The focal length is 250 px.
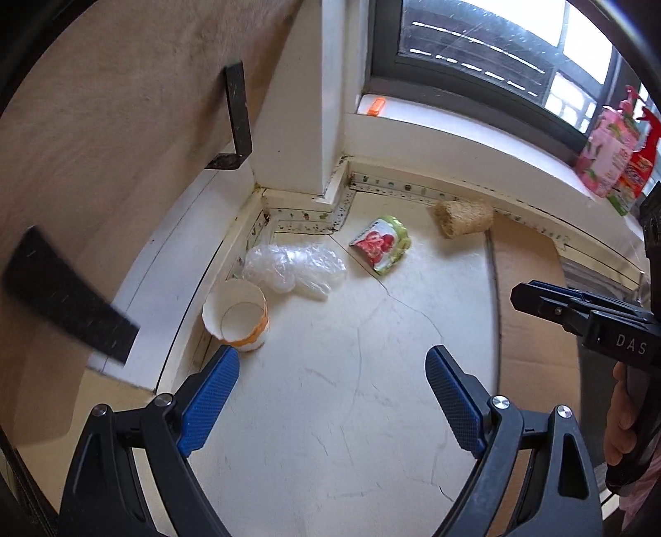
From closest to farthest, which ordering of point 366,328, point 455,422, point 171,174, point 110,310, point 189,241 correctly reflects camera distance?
point 455,422, point 110,310, point 171,174, point 189,241, point 366,328

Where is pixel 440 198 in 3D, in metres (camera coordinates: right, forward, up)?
(0.167, 0.344, 0.121)

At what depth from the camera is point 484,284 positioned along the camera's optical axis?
28.0 centimetres

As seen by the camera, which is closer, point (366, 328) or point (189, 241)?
point (189, 241)

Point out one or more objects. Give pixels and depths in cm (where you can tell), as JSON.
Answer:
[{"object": "cream-white stone counter", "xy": [331, 413], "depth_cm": 21.2}, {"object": "light brown wooden panel", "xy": [103, 136]}, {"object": "dark-framed window", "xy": [488, 62]}, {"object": "white window ledge", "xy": [475, 136]}]

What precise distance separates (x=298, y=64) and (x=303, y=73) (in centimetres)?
1.0

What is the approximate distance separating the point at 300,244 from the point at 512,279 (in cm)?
28.4

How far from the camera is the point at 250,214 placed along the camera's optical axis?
0.298m

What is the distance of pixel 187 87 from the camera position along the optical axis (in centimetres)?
9.6

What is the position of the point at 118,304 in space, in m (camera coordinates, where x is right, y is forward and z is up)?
(-0.161, 0.146, -0.019)

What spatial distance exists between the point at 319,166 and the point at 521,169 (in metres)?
0.290

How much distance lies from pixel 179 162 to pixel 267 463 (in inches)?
10.04

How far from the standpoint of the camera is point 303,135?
236 mm

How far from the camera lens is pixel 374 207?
0.346m

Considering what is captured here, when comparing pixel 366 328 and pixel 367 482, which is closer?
pixel 367 482

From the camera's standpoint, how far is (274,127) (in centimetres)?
23.3

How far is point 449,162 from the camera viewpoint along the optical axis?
305mm

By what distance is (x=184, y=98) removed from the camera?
10.0 cm
